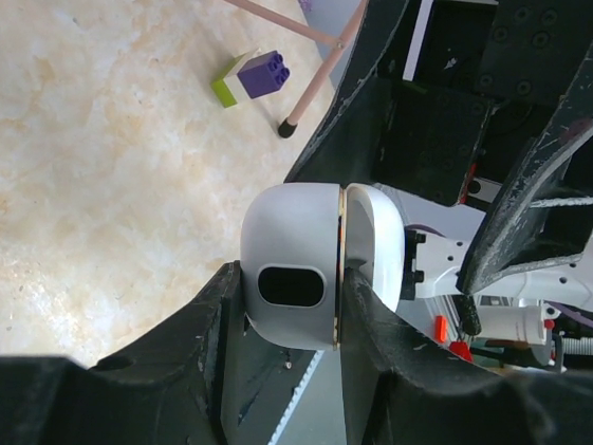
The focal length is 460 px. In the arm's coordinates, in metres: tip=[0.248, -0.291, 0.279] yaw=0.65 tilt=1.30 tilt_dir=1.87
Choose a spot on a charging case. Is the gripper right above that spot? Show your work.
Charging case: pixel (321, 229)
Spot straight below the gripper: (290, 279)
Gap right in the image ≈ -0.018 m (measured parallel to the ground, though from here the point appears right of the landing spot)
Gap up in the image ≈ 0.010 m
Image right, in the arm's axes = (cos(yaw), sin(yaw)) = (cos(0.65), sin(0.65)) = (0.796, 0.605)
Image up, in the arm's axes = (-sin(yaw), cos(yaw)) = (-0.605, 0.796)
Move = gap right × image right + gap up × image up = -0.018 × (0.796, 0.605) + 0.010 × (-0.605, 0.796) = (-0.020, -0.003) m
New position = tip + move = (0.248, -0.291) + (-0.020, -0.003) = (0.228, -0.294) m
Length of the move = √((-0.020)² + (-0.003)²) = 0.02022 m
Lined up (within 0.02 m)? 0.02022 ≥ 0.02, so no
